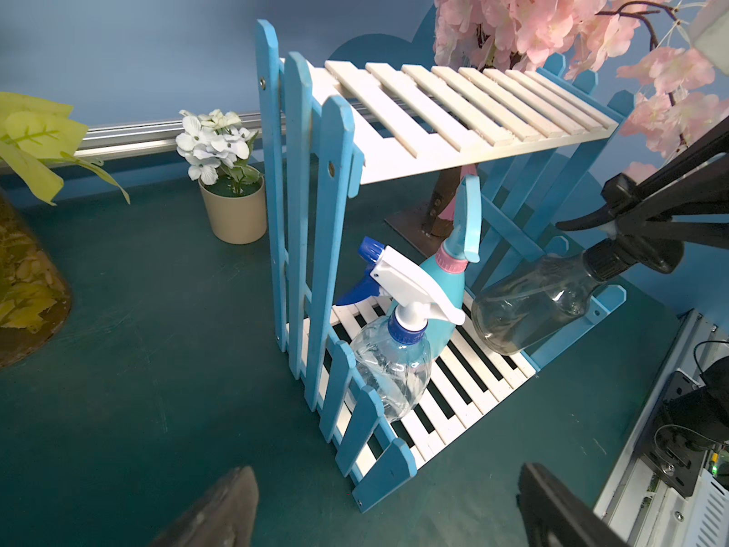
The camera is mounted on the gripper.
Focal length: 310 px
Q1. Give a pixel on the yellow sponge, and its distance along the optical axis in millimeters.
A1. no yellow sponge in this image

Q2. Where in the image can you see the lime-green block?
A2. not visible

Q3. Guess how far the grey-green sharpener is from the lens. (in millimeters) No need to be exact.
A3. not in frame

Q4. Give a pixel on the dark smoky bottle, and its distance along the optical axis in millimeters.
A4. [531, 303], 305 mm

